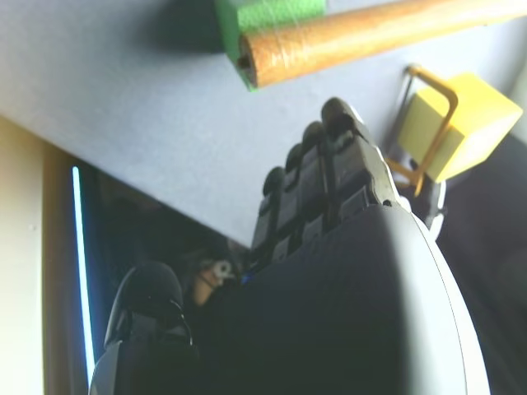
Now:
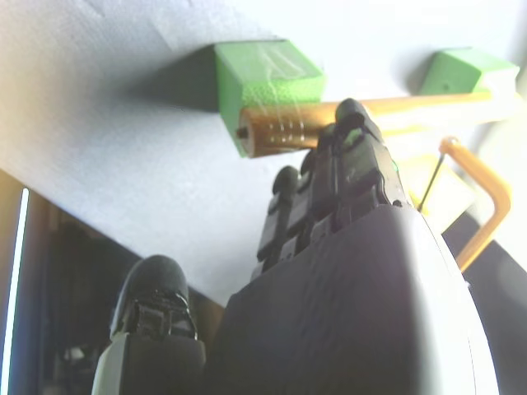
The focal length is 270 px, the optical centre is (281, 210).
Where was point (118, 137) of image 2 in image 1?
[133, 92]
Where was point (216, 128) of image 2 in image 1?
[223, 69]
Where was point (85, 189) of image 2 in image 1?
[114, 148]
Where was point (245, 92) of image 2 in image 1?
[241, 16]
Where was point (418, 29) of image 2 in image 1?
out of view
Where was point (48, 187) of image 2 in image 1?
[83, 149]
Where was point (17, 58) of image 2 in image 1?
[26, 23]
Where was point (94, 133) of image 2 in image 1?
[110, 91]
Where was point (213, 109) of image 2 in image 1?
[219, 49]
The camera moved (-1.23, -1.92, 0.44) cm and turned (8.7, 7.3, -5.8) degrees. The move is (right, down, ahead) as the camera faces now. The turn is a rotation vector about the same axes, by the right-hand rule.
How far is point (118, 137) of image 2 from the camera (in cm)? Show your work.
Same point in image 1: (133, 92)
Lens distortion: small
With the camera's turn undone = (133, 92) rotated by (-8.7, -7.3, 5.8) degrees = (107, 115)
Disparity in y = 115 - 137 = -22 px
Pixels from centre = 115 - 210 = -95 px
Depth = (focal length * move down - pixels from centre * move ahead) / disparity = (270 * (-1.92) - (-95) * 0.44) / (-22) = (-518.4 - (-41.8)) / (-22) = -476.6 / (-22) = 21.7 cm
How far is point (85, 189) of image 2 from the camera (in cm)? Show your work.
Same point in image 1: (114, 148)
Lens distortion: small
With the camera's turn undone = (114, 148) rotated by (-8.7, -7.3, 5.8) degrees = (74, 167)
Disparity in y = 167 - 189 = -22 px
Pixels from centre = 167 - 210 = -43 px
Depth = (focal length * move down - pixels from centre * move ahead) / disparity = (270 * (-1.92) - (-43) * 0.44) / (-22) = (-518.4 - (-18.92)) / (-22) = -499.48 / (-22) = 22.7 cm
